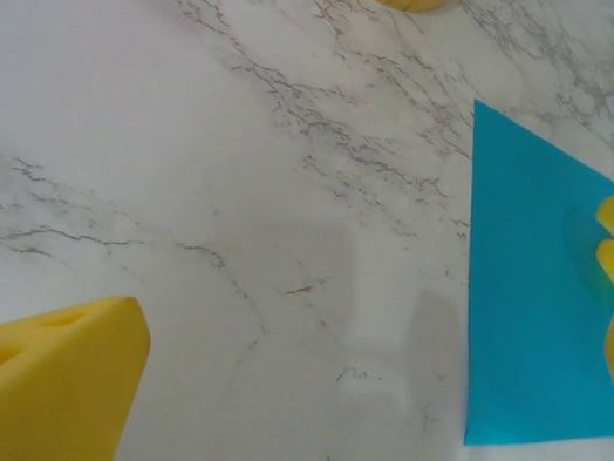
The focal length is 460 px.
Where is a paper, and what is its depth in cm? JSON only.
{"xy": [544, 300], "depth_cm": 29.2}
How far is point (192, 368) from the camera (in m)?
0.15
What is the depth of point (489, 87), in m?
0.30
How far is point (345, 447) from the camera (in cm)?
18.3
